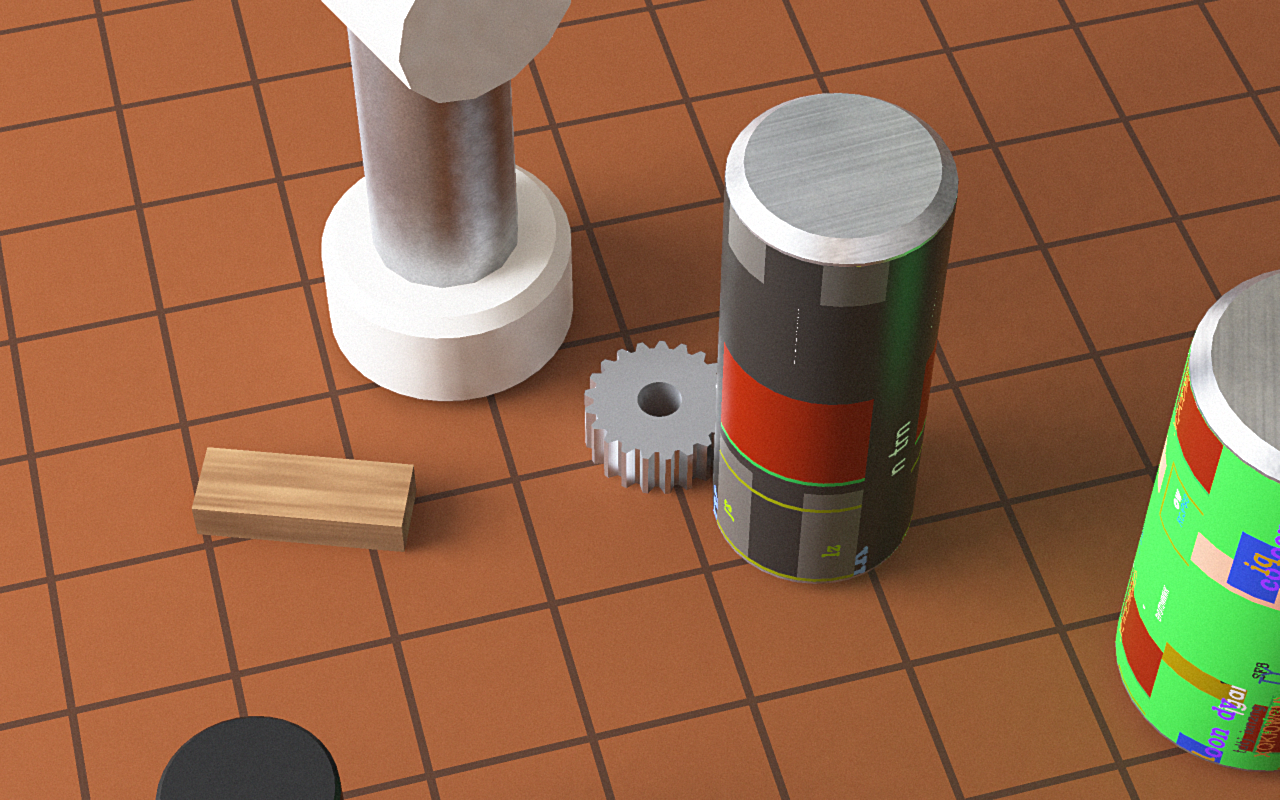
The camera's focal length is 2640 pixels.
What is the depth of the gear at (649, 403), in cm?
73.8
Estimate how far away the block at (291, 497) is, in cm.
69.7
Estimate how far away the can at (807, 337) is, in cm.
63.3
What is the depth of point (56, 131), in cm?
78.9
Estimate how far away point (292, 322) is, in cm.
74.3
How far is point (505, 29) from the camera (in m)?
0.63
